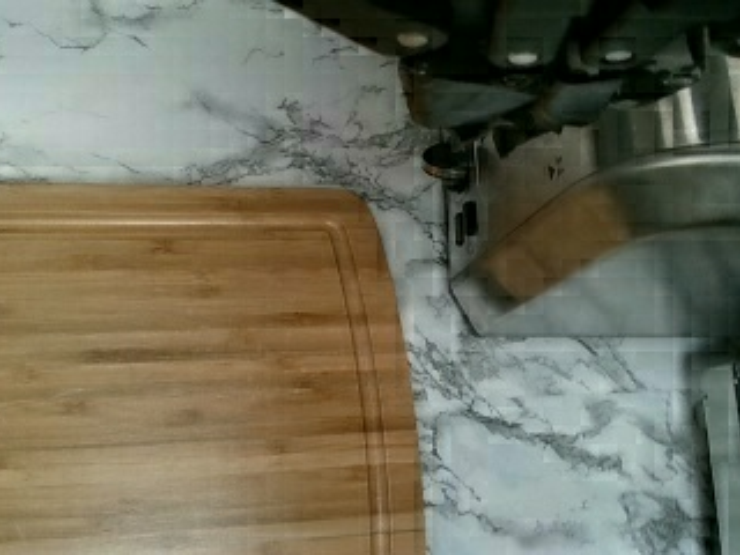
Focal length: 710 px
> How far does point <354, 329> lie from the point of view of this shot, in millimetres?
About 351 millimetres.
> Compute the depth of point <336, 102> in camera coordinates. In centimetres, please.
About 40.0 centimetres.
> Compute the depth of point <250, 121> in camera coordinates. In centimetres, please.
About 38.8 centimetres.
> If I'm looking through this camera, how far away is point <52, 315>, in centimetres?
About 32.5 centimetres.
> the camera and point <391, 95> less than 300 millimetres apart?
No.
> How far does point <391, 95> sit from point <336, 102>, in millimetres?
About 33 millimetres.
